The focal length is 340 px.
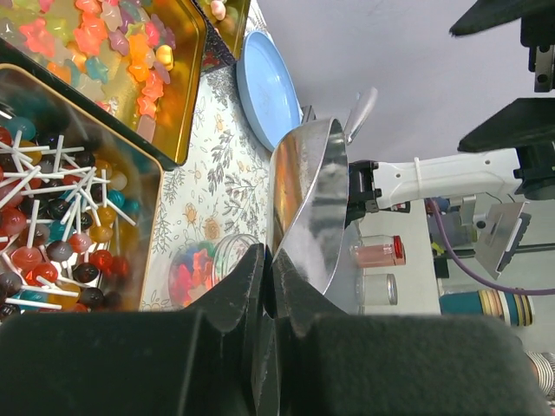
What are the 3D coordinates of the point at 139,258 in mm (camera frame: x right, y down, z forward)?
(-89, 32, 230)

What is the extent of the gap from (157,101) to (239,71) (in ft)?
0.606

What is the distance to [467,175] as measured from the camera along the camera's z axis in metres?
0.476

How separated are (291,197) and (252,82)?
42.7 cm

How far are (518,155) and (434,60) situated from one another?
302 millimetres

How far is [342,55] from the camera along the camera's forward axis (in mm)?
692

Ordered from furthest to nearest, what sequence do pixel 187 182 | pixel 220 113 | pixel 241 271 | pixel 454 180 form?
pixel 454 180 > pixel 220 113 > pixel 187 182 > pixel 241 271

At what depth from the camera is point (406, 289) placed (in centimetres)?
254.3

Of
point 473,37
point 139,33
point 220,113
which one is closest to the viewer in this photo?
point 139,33

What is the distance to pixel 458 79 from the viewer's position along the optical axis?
2.245 ft

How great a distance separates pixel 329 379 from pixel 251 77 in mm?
541

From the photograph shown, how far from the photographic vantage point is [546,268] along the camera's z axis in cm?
283.6

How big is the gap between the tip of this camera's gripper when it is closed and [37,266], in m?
0.143

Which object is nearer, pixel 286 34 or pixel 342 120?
pixel 286 34

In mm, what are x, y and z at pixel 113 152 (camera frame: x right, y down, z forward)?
(-111, -41, 238)

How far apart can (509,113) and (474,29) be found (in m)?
0.074

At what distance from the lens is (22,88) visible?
0.181m

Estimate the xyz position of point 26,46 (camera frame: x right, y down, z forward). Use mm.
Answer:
(-151, -102, 208)

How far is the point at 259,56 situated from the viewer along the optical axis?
1.812 ft

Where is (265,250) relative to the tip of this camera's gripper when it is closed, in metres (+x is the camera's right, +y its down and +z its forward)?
(-0.001, -0.002, -0.016)

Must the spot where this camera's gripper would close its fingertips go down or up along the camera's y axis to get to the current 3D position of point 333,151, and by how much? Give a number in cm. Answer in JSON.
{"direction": "up", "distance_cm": 4.7}

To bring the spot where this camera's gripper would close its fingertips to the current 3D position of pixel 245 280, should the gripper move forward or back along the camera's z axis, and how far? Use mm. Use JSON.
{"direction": "back", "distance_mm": 50}

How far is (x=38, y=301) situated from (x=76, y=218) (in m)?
0.053

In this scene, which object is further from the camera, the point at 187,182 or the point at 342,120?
the point at 342,120

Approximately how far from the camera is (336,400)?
28mm

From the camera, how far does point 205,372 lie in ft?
0.113

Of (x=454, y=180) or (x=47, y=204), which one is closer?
(x=47, y=204)
